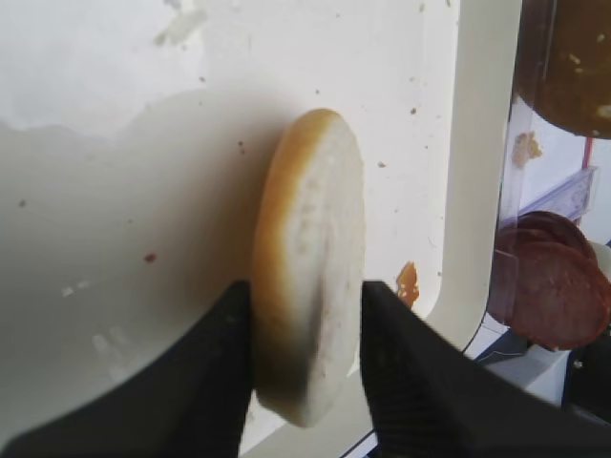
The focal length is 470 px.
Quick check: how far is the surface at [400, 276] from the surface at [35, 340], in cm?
Roughly 16.4 cm.

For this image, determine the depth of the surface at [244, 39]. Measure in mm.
144 mm or so.

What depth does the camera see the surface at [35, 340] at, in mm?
129 mm or so.

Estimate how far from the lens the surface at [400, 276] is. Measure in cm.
Close to 23.8 cm.

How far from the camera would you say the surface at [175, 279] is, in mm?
152 mm or so.

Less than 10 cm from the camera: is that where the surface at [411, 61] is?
No.

